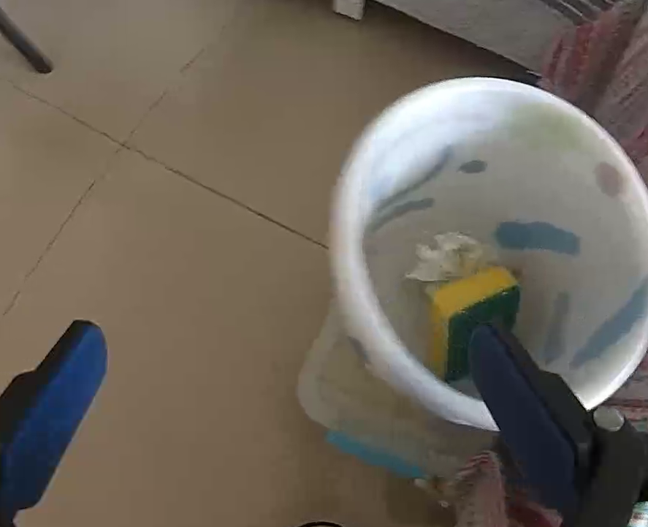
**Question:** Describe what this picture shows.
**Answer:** A gripper with two blue and black fingers is over a white bin on a beige tiled floor, with a yellow and green sponge and a crumpled whitish item inside the bin.

**Question:** Length of the straight line joining the crumpled tissue near <445, 253> and the spot at <643, 206>?
**Answer:** roughly 0.172 m

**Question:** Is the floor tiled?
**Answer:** Yes, the floor is tiled.

